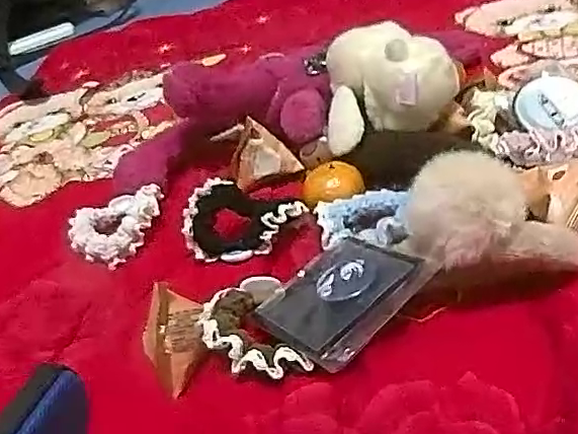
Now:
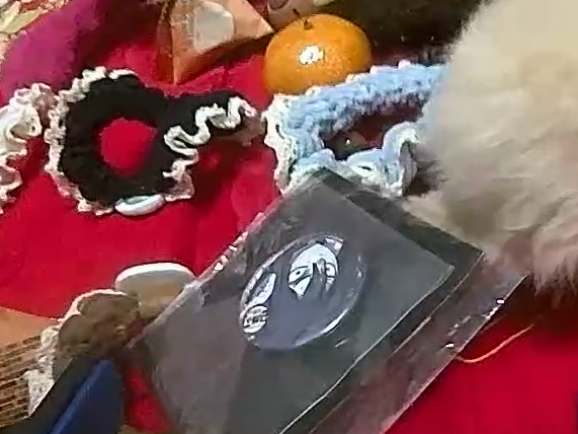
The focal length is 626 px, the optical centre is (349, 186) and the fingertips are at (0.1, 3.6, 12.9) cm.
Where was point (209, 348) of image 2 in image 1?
[300, 304]
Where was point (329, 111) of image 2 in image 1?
[347, 211]
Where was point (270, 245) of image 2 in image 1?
[326, 265]
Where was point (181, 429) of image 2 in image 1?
[290, 337]
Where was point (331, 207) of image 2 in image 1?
[355, 249]
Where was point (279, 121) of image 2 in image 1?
[324, 214]
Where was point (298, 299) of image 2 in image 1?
[346, 282]
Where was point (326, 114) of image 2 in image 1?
[346, 212]
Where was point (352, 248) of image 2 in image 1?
[368, 262]
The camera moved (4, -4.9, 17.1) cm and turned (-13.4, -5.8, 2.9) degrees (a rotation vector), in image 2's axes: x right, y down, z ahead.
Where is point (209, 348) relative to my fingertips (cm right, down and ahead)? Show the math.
Match in image 1: (300, 304)
Lens distortion: small
Corrected for the turn = (300, 304) rotated by (13.4, 5.8, -2.9) degrees = (366, 157)
Shift in y = 157 - 348 = -191 px
Pixels from centre = 157 - 186 = -29 px
Depth = (focal length * move down - pixels from centre * move ahead) / shift = (626 * (-4.9) - (-29) * 17.1) / (-191) = (-3067.4 - (-495.9)) / (-191) = -2571.5 / (-191) = 13.5 cm
Right of the camera = (x - centre x) * depth / focal length = (209 - 349) * 13.5 / 626 = -3.0 cm
Down from the camera = (y - centre y) * depth / focal length = (348 - 186) * 13.5 / 626 = 3.5 cm
From the fingertips = (right, down, depth) - fingertips = (-3.0, 3.5, 13.5) - (0.1, 3.6, 12.9) = (-3.1, -0.1, 0.6) cm
Between the fingers? maybe
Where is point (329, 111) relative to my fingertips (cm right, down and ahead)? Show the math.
Match in image 1: (347, 211)
Lens distortion: small
Corrected for the turn = (347, 211) rotated by (13.4, 5.8, -2.9) degrees = (409, 61)
Shift in x = 409 - 329 = 80 px
Pixels from centre = 409 - 349 = 60 px
Depth = (focal length * move right - pixels from centre * move ahead) / shift = (626 * 4 - 60 * 17.1) / 80 = (2504 - 1026) / 80 = 1478 / 80 = 18.5 cm
Right of the camera = (x - centre x) * depth / focal length = (329 - 349) * 18.5 / 626 = -0.6 cm
Down from the camera = (y - centre y) * depth / focal length = (111 - 186) * 18.5 / 626 = -2.2 cm
From the fingertips = (right, down, depth) - fingertips = (-0.6, -2.2, 18.5) - (0.1, 3.6, 12.9) = (-0.7, -5.8, 5.6) cm
Between the fingers? no
